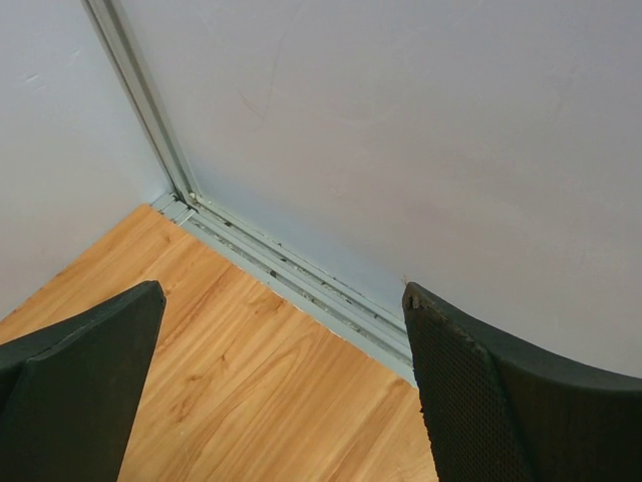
Let me know how far beyond the spot at pixel column 595, row 256 the spot at pixel column 175, row 249 sits along the viewing direction. Report lengths in mm.
276 millimetres
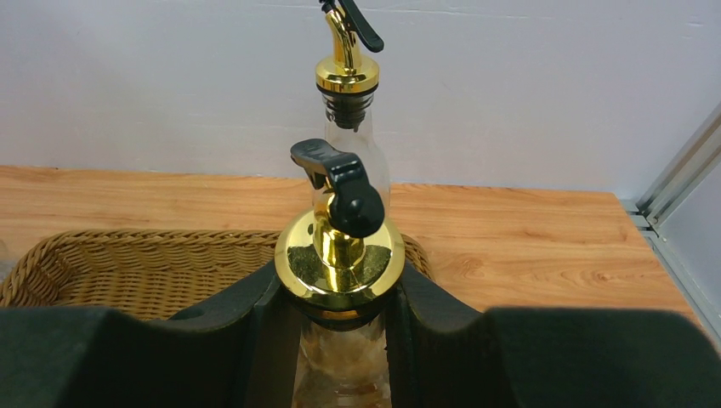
Let me know how far beyond the spot at pixel column 637, row 43 the spot at pixel column 244, row 194 sits along the viewing direction. Report lengths in mm.
120 millimetres
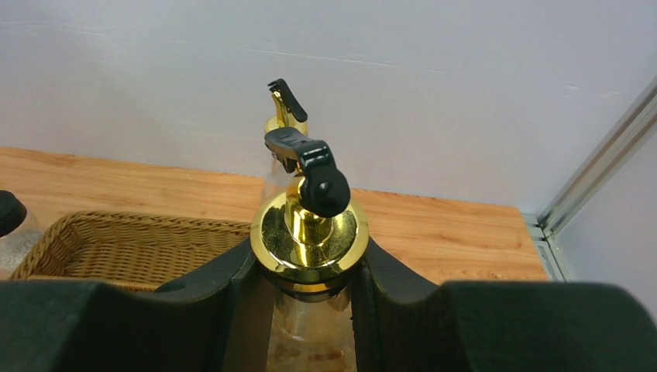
Let me know how far beyond the spot at pixel column 379, row 280 the spot at pixel column 637, row 243 sits along the viewing direction. Report lengths in mm.
372 millimetres
